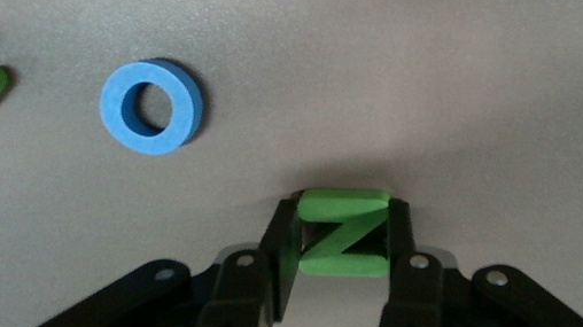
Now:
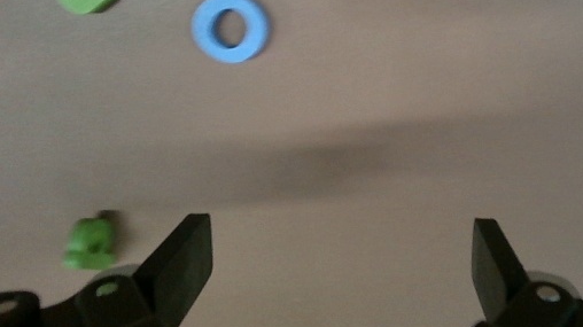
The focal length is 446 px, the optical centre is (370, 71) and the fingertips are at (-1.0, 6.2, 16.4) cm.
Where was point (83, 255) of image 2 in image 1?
out of view
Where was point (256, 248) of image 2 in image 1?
out of view
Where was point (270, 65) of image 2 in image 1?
[210, 149]
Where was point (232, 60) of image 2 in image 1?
[160, 150]
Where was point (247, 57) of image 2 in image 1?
[179, 143]
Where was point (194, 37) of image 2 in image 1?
[107, 127]
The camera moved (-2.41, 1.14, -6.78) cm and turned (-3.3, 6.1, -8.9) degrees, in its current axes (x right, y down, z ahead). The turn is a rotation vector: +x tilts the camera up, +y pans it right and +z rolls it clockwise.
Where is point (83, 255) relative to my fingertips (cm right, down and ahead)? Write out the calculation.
In image 1: out of view, so can't triangulate
Depth by eye ≈ 21.7 cm
Right of the camera ≈ -14.1 cm
Down from the camera ≈ 9.1 cm
Offset = (right, down, depth) − fingertips = (-14.1, 9.1, 21.7) − (-1.0, 6.2, 16.4) = (-13.1, 2.9, 5.3) cm
Would closing now pinch that exact spot? no
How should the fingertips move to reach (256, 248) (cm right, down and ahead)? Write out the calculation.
In image 1: out of view, so can't triangulate
Depth by eye ≈ 23.8 cm
Right of the camera = (x − centre x) × depth ÷ focal length = (256 − 370) × 23.8 ÷ 446 = -6.1 cm
Down from the camera = (y − centre y) × depth ÷ focal length = (248 − 71) × 23.8 ÷ 446 = 9.4 cm
Offset = (right, down, depth) − fingertips = (-6.1, 9.4, 23.8) − (-1.0, 6.2, 16.4) = (-5.1, 3.2, 7.4) cm
Would closing now pinch that exact spot? no
